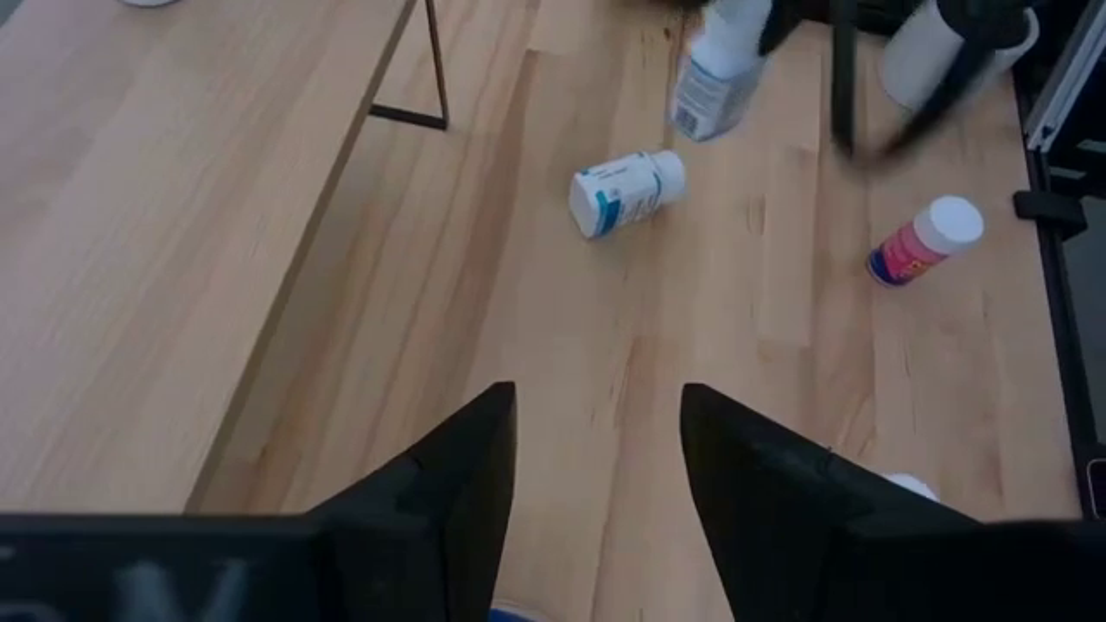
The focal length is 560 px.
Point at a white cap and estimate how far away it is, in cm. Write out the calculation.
Pixel: (951, 222)
Edge pixels: (928, 247), (971, 204)
Size in pixels = √((971 − 928)² + (247 − 204)²) = 61 px
Real size ≈ 4.1 cm
Distance from the camera = focal length × real size ÷ size in pixels = 560 × 4.1 ÷ 61 = 37.6 cm
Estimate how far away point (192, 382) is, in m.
0.235
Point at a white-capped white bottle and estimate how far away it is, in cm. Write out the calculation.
Pixel: (723, 63)
Edge pixels: (685, 56), (760, 78)
Size in pixels = √((760 − 685)² + (78 − 56)²) = 78 px
Real size ≈ 4.8 cm
Distance from the camera = focal length × real size ÷ size in pixels = 560 × 4.8 ÷ 78 = 34.5 cm
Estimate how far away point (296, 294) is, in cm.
40.7
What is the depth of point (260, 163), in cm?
27.7
